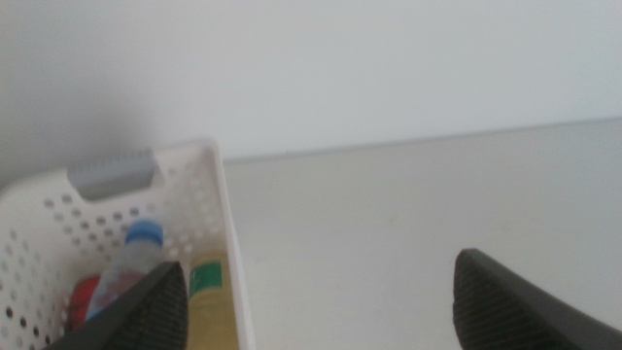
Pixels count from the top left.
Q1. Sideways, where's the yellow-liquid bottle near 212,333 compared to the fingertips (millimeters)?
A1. Left by 85 mm

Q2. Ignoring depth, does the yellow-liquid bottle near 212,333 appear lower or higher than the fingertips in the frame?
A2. Lower

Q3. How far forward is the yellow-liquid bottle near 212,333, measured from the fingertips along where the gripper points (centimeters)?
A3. 18.6 cm

